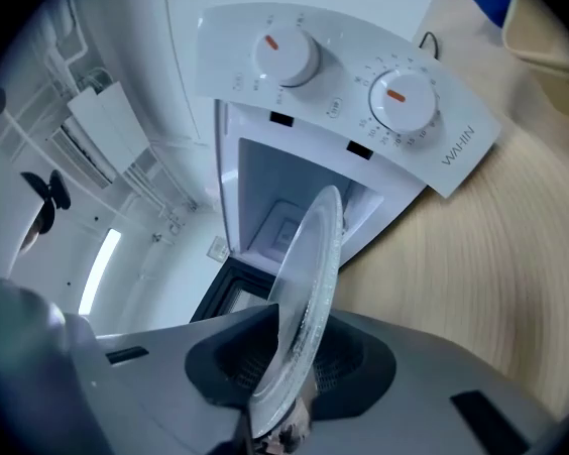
How far is the point at <250, 258> from me, looking through this camera? Measure in millimeters. Return JSON.
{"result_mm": 376}
How far is the point at <227, 304> from me, looking through this camera? Measure in millimeters. Return JSON.
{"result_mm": 313}
How far is the point at <228, 134> from me, looking through this camera? Measure in millimeters. Return JSON.
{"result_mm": 156}
How far is the point at <253, 240> from me, looking through this camera? Measure in millimeters. Return JSON.
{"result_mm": 403}
How far is the point at <161, 287> from me, looking through this camera? Measure in millimeters. Return JSON.
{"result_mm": 2495}
How far is the point at <162, 268> from me, looking through this camera? Measure in millimeters. Return JSON.
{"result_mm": 2618}
How far is the point at <185, 155> from where the picture was taken? Measure in millimeters. Return JSON.
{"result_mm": 1651}
How far is the point at <162, 268> away from the point at <253, 240>? Measure in millimeters. Return JSON.
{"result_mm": 3368}
